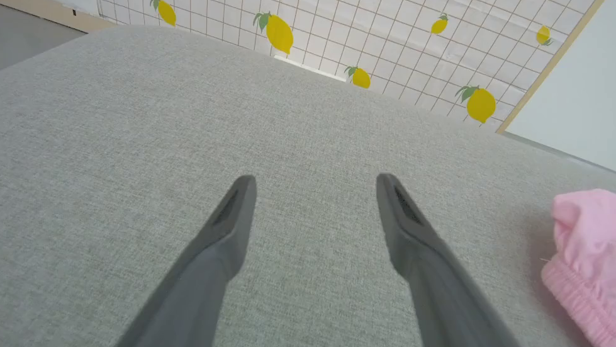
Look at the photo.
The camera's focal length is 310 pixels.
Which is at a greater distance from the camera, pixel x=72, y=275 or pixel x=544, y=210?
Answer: pixel x=544, y=210
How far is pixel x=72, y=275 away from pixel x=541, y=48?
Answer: 952 mm
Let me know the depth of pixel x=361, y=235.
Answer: 201 mm
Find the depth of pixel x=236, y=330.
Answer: 147 mm
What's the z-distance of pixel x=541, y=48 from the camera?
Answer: 721 mm
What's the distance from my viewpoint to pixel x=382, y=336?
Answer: 160 mm
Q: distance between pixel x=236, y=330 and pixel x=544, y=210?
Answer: 277 mm
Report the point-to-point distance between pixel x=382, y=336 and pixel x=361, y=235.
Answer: 60 mm
